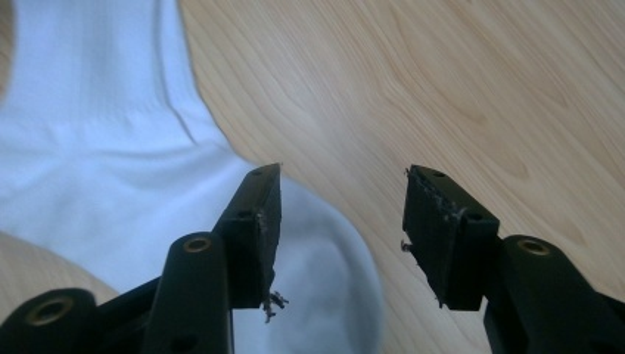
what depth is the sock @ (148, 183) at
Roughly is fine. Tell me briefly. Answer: Close to 161 mm.
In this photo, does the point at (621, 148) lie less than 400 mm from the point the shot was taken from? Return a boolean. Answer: True
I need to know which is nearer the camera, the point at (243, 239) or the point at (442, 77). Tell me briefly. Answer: It's the point at (243, 239).
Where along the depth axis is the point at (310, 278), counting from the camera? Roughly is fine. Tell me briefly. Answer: The depth is 163 mm.
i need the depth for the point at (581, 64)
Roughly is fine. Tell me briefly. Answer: Looks like 231 mm.
